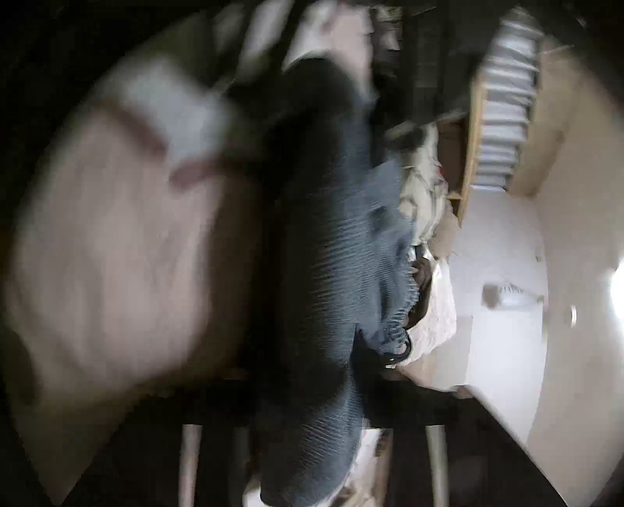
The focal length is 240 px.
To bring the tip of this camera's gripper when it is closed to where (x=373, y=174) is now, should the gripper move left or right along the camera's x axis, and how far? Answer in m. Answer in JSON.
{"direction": "right", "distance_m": 0.030}

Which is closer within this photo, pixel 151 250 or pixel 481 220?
pixel 151 250

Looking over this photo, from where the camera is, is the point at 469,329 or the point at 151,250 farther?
the point at 469,329

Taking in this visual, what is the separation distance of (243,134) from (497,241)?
1.634 m

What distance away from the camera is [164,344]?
0.219ft

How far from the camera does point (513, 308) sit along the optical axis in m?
1.053

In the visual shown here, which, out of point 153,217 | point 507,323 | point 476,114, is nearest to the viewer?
point 153,217

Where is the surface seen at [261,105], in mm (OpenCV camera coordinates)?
(-22, -68, 83)

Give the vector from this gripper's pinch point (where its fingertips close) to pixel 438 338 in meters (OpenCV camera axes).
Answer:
(0.540, 0.267, 0.782)

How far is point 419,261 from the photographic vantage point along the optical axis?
0.653 m

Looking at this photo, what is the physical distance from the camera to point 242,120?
87 mm

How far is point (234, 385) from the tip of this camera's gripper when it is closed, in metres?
0.060

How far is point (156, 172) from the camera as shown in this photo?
6.0cm

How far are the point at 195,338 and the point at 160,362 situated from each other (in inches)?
0.68

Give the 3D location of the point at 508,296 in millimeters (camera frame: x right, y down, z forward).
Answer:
(1085, 158, 1010)

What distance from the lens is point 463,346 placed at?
1137mm

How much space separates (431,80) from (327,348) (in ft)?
0.382

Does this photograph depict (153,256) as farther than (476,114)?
No

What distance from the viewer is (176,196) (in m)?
0.069

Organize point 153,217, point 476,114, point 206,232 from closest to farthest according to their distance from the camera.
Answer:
point 153,217 < point 206,232 < point 476,114

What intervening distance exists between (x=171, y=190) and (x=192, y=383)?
7.0 centimetres

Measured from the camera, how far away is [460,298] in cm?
122.4

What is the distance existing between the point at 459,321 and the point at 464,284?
223mm

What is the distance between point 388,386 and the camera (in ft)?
0.246

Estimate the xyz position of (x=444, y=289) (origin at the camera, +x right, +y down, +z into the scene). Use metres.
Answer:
(0.554, 0.092, 0.909)

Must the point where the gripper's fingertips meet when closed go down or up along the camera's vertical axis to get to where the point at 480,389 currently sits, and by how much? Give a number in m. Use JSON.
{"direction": "down", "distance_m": 0.665}
